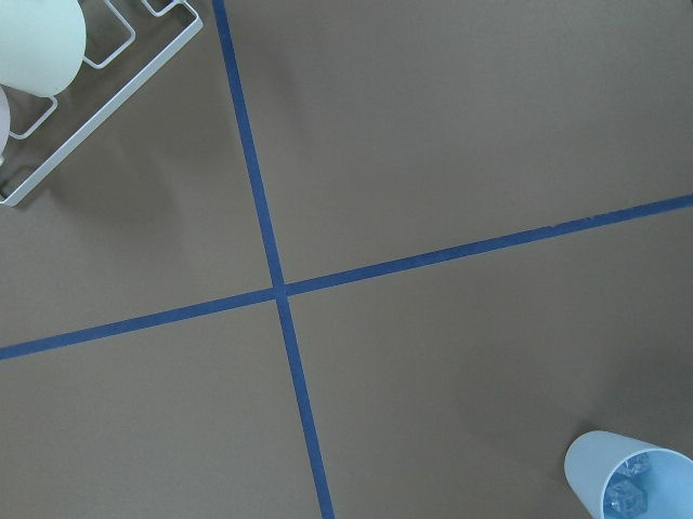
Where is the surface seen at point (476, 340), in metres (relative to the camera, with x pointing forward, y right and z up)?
(0.416, 0.107, -0.064)

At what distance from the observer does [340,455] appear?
0.412 meters

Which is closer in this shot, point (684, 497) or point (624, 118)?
point (684, 497)

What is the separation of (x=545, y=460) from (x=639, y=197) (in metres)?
0.232

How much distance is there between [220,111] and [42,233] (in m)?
0.180

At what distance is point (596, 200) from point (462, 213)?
11.2 cm

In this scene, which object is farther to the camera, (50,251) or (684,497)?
(50,251)

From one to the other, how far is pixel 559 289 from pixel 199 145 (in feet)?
1.061

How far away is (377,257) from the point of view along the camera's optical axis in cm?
42.0

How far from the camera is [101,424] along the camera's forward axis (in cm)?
41.3

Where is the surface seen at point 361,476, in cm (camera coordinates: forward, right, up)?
(41.1, 1.1, -17.5)

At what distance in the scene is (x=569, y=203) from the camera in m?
0.422

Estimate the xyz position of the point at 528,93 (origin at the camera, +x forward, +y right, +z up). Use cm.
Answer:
(42.6, 15.4, 14.3)

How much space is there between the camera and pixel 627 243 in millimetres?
420

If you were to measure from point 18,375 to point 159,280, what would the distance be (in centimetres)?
14.0

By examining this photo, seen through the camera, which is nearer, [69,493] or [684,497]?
[684,497]

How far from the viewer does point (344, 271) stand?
41.9 centimetres

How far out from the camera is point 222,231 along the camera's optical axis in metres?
0.421

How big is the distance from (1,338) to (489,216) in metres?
0.419

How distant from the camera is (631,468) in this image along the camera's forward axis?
38.0 centimetres

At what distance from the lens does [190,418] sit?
41.4 centimetres
